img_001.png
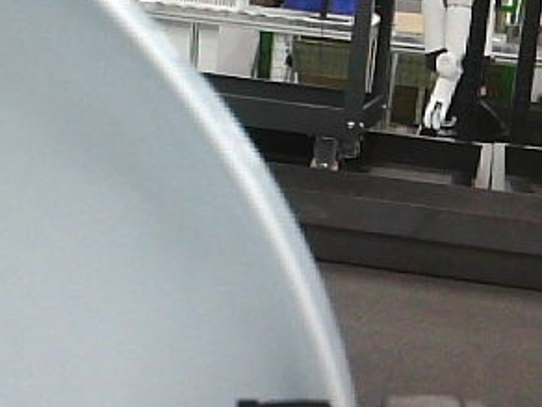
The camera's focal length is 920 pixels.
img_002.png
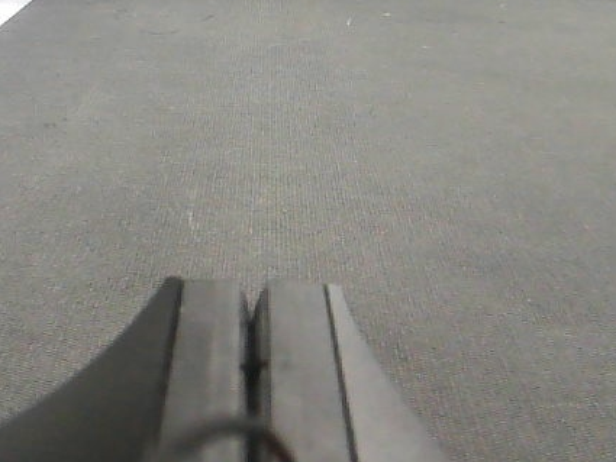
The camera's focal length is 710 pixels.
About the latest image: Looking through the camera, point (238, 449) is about 0.08 meters away.
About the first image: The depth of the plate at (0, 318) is 0.16 meters.
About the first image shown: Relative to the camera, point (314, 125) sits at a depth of 1.72 meters.
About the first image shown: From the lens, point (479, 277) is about 1.01 meters away.
